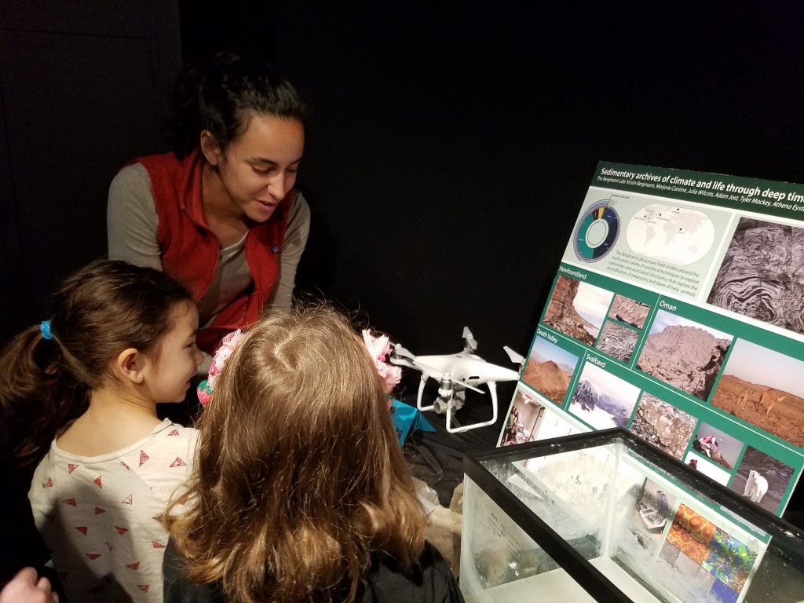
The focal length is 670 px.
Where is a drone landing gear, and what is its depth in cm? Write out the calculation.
Position in the image: (454, 403)
Edges: (419, 392), (496, 416)
Size in pixels = sqrt((496 - 419)^2 + (416 - 392)^2) = 81 px
Actual size ≈ 15.3 cm
Depth = focal length * actual size / size in pixels = 670 * 15.3 / 81 = 126.6 cm
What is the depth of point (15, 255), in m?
1.185
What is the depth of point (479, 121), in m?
1.247
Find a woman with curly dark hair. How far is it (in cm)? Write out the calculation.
Position in the image: (221, 195)
Edges: (203, 367), (237, 56)
Size in pixels = sqrt((237 - 203)^2 + (367 - 56)^2) = 313 px
Actual size ≈ 49.5 cm
Depth = focal length * actual size / size in pixels = 670 * 49.5 / 313 = 106.0 cm
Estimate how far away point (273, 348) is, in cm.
64.2
